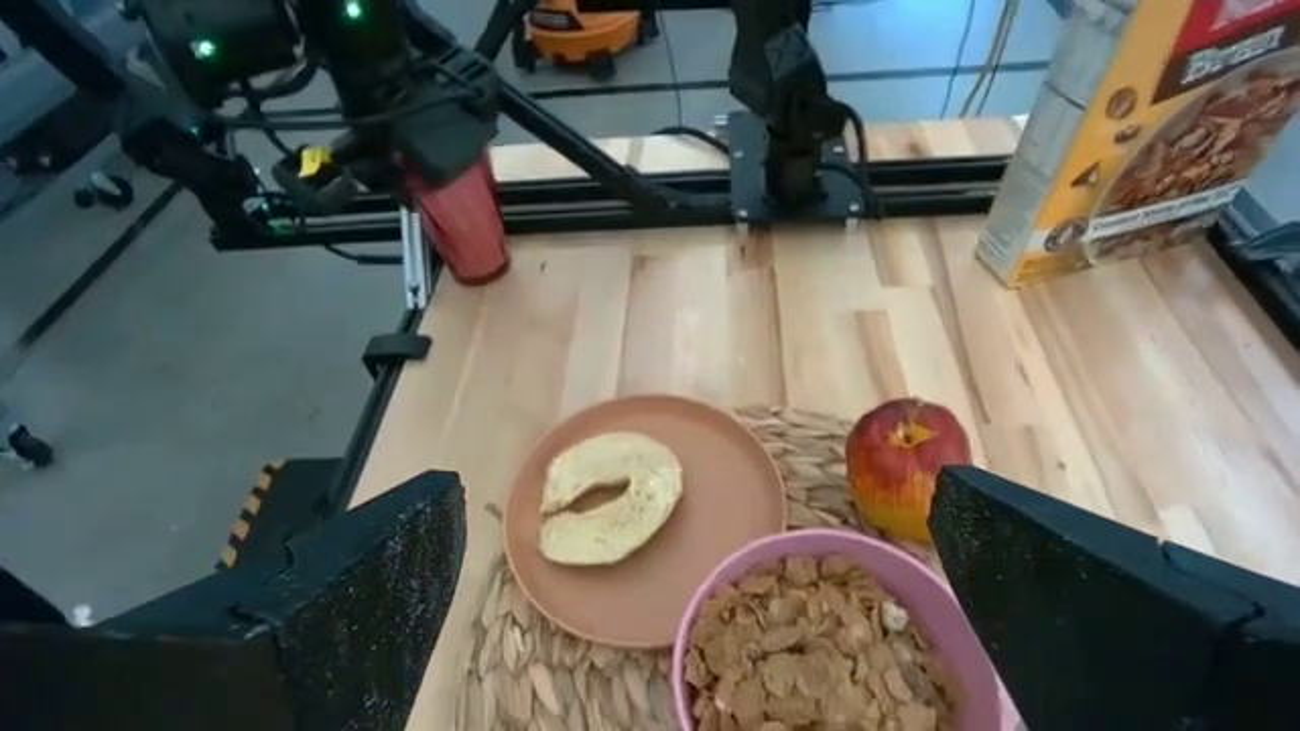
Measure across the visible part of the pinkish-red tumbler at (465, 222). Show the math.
Physical span ≈ 6.9 cm
Endpoints: (427, 232), (500, 214)
Span in pixels = √((500 - 427)² + (232 - 214)²) = 75 px
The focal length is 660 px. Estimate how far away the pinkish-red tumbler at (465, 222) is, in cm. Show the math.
Depth = focal length × physical span / span in pixels = 660 × 6.9 / 75 = 60.7 cm
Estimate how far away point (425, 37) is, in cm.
53.0
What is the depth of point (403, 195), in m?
0.54
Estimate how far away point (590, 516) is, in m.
0.43
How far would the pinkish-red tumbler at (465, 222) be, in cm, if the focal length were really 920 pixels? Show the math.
Depth = focal length × physical span / span in pixels = 920 × 6.9 / 75 = 84.6 cm
